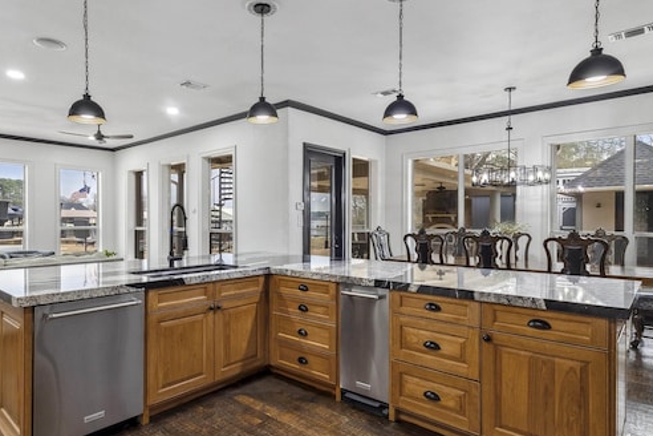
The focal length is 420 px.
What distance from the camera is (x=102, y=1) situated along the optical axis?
2825 millimetres

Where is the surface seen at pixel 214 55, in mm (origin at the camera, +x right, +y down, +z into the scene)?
(-1068, -1536, 3884)

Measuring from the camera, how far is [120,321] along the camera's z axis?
7.77 ft

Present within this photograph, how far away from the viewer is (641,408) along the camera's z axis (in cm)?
305

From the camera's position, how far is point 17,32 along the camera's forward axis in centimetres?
322

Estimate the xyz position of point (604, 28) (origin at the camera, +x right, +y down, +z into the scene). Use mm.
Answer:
(2220, -1525, 3611)

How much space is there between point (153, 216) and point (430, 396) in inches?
253

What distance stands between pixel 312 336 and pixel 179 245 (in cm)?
201

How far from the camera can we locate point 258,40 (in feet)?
11.8

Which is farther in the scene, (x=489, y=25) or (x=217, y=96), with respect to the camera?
(x=217, y=96)

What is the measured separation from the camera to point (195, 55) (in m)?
3.87

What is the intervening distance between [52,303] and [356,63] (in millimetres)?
3389

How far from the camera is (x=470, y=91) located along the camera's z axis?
5186mm

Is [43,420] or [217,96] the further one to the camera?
[217,96]

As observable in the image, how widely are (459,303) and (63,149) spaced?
26.6 ft

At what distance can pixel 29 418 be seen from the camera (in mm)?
2012

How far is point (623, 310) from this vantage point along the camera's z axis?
194 centimetres

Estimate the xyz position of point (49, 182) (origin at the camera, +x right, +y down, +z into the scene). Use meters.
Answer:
(-5.25, -0.67, 7.50)

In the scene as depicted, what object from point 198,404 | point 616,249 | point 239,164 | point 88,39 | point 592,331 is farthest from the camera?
point 239,164

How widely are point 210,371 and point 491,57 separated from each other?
148 inches

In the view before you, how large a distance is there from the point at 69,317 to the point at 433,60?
3.78 meters

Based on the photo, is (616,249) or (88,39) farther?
(616,249)

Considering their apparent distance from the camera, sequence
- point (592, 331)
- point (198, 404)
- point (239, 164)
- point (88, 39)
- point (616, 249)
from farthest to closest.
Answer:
point (239, 164) → point (616, 249) → point (88, 39) → point (198, 404) → point (592, 331)
